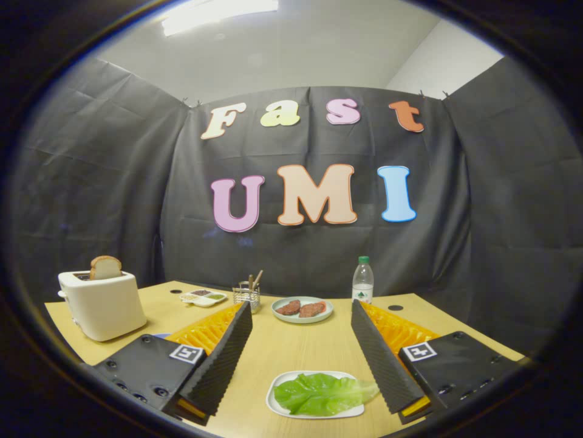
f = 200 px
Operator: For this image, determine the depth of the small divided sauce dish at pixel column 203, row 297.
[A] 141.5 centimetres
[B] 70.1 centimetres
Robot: B
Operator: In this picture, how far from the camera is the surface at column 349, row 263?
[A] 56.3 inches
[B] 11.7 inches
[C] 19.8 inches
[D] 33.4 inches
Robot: D
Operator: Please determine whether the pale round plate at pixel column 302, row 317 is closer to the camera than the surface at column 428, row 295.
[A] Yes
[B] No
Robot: A
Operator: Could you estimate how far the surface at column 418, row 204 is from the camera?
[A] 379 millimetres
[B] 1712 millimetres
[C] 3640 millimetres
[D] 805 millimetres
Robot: D
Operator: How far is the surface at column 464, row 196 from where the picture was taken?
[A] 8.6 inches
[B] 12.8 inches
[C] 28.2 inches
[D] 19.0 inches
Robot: C
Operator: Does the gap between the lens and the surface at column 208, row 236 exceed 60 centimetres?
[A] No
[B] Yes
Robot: B
